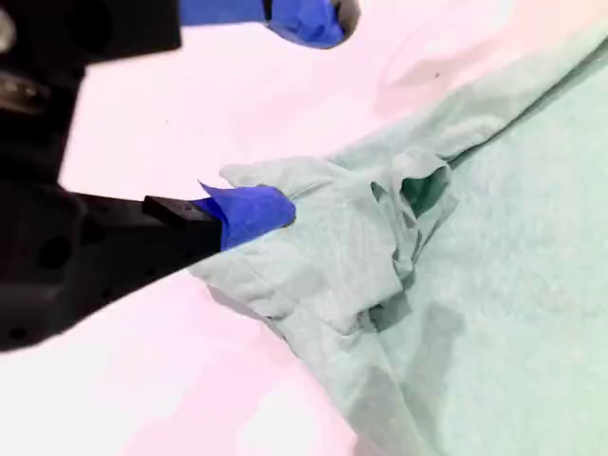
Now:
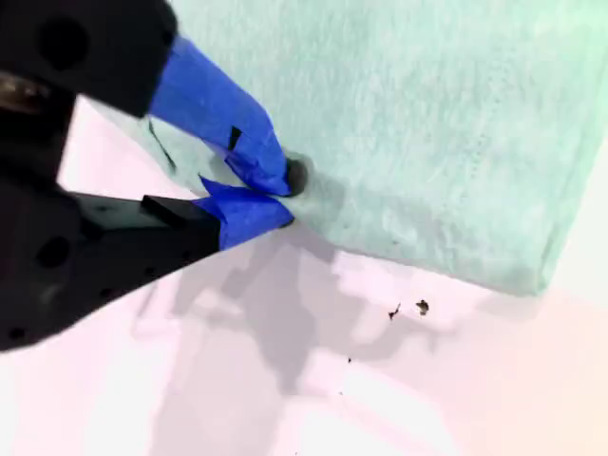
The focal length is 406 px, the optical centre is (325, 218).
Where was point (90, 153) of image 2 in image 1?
[317, 403]
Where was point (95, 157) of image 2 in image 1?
[323, 408]
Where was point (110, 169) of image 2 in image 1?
[345, 427]
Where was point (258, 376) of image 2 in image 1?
out of view
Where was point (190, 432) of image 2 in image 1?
out of view
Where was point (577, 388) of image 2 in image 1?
out of view
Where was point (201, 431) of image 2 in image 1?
out of view
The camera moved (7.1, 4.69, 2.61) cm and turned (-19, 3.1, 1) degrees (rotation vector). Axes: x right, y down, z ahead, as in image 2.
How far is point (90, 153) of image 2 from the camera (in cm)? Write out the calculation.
Same point in image 1: (317, 403)
Lens distortion: too large to triangulate
Depth ≈ 14.6 cm
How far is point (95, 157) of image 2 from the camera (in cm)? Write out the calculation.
Same point in image 1: (323, 408)
Lens distortion: too large to triangulate
Depth ≈ 14.4 cm
